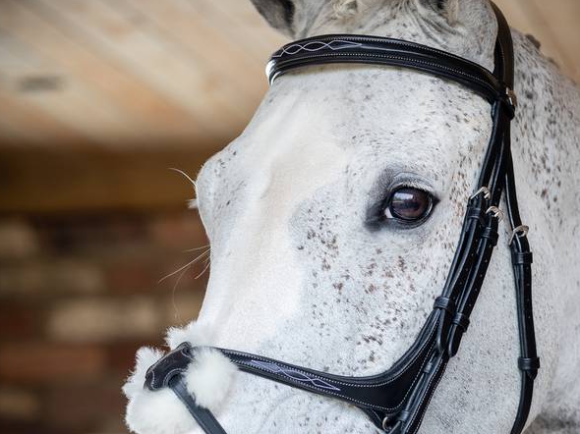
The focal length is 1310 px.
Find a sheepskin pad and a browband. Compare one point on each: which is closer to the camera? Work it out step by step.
Sheepskin pad: at (164, 402), depth ≈ 96.7 cm
Browband: at (387, 58), depth ≈ 107.7 cm
Depths: 96.7 < 107.7
Closer to the camera: sheepskin pad
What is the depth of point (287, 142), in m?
1.05
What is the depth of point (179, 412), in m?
0.96
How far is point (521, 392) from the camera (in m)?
1.09
